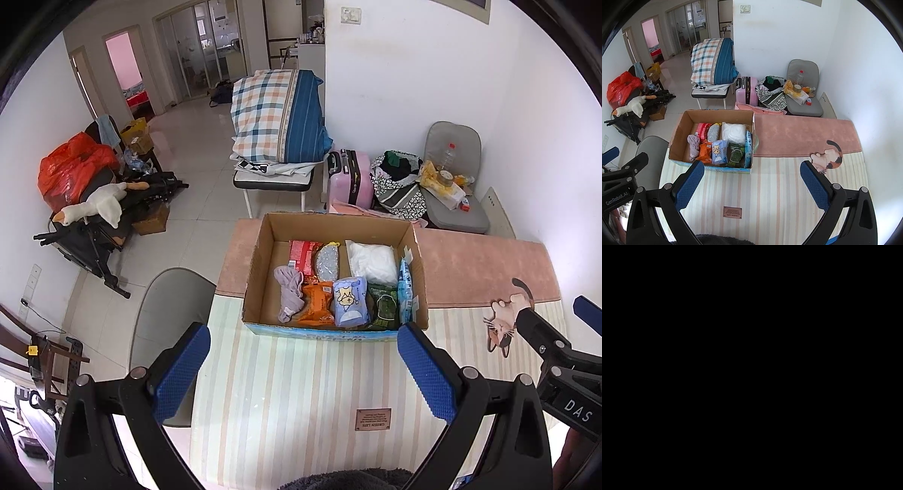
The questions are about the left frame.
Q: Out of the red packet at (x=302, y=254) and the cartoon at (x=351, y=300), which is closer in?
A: the cartoon
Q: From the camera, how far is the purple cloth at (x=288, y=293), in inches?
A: about 18.4 inches
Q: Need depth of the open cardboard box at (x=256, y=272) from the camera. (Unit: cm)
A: about 46.6 centimetres
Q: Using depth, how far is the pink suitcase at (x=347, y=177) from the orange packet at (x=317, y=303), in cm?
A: about 81.3 centimetres
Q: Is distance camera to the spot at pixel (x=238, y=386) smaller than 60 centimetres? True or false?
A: true
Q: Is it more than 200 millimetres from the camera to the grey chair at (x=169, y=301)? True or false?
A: true
